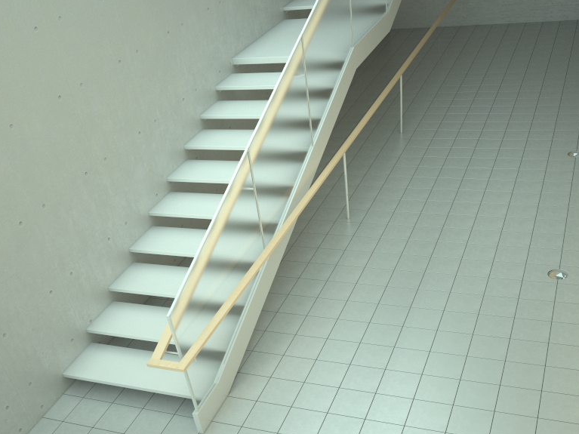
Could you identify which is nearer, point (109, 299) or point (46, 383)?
point (46, 383)

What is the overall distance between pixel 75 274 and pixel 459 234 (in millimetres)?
4138

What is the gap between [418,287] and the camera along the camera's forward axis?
658 cm

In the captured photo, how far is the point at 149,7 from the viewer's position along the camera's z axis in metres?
7.10

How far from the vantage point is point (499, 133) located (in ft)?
32.1

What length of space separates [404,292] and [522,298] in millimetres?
1122

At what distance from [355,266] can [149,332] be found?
240cm

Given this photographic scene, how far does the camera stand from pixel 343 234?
7.78m

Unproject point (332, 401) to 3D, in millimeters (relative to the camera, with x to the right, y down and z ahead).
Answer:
(364, 1509, 5203)

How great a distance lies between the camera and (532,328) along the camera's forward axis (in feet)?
18.9

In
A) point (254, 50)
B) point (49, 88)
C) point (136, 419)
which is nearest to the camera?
point (136, 419)

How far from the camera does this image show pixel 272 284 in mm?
6997

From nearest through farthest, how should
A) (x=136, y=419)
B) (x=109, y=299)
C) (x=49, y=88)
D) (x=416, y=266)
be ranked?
(x=136, y=419), (x=49, y=88), (x=109, y=299), (x=416, y=266)

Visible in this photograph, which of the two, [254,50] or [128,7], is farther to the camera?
[254,50]

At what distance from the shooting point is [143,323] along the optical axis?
604 centimetres

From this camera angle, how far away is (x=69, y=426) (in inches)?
210

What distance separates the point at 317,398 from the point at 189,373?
114 centimetres

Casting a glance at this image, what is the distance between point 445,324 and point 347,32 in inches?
144

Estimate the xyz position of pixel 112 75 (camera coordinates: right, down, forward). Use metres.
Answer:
(-1.63, -1.25, 6.54)

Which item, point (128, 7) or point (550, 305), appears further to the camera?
point (128, 7)

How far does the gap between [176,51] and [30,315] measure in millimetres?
3433

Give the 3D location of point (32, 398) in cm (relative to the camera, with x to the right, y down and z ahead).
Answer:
(-225, 154, 539)

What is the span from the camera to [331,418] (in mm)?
5021
